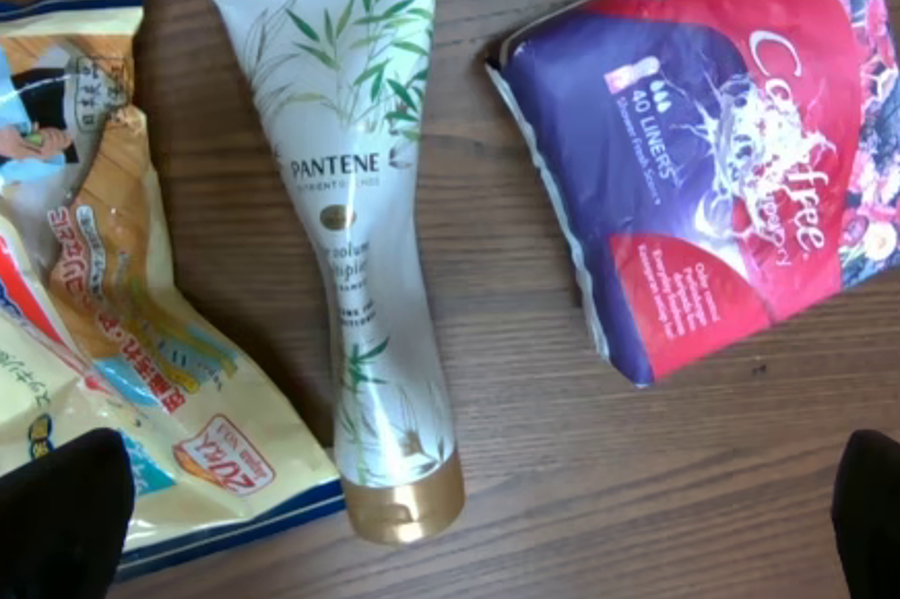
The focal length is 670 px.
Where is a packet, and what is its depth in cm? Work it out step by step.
Pixel: (700, 87)
Edge pixels: (557, 211), (899, 77)
Apparent span = sqrt((899 - 557)^2 + (211 - 77)^2) = 367 px
Actual span ≈ 12.0 cm
Depth = focal length * actual span / apparent span = 670 * 12.0 / 367 = 21.9 cm
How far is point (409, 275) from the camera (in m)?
0.253
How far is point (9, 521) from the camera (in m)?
0.071
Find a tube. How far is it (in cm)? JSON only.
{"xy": [329, 15], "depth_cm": 21.8}
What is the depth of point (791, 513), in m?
0.334
